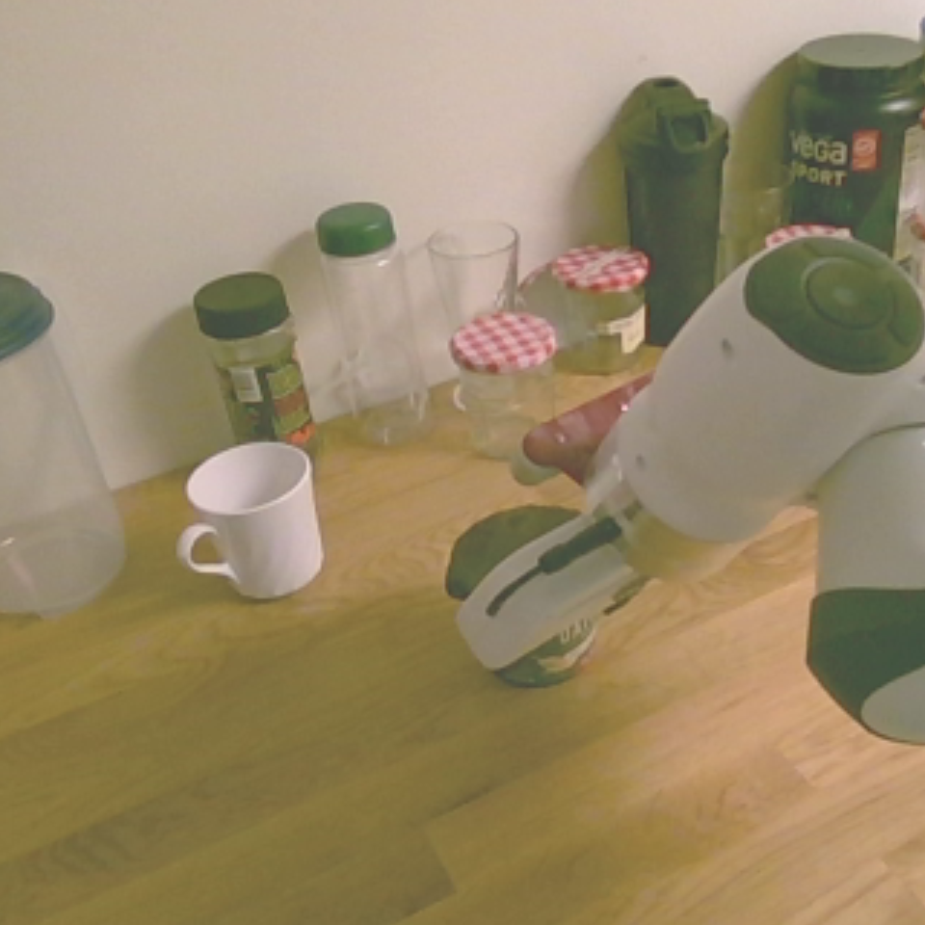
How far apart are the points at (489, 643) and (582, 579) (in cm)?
6.0
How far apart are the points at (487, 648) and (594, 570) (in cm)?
7.0
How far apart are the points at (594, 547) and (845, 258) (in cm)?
17.6
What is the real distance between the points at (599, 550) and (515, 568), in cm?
4.3
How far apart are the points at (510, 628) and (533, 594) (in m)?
0.025
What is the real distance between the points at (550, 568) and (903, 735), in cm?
17.3
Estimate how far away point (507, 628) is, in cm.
54.5
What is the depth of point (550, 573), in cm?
52.0
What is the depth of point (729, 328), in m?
0.439
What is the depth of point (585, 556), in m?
0.544
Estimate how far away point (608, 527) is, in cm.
53.6
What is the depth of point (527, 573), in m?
0.515
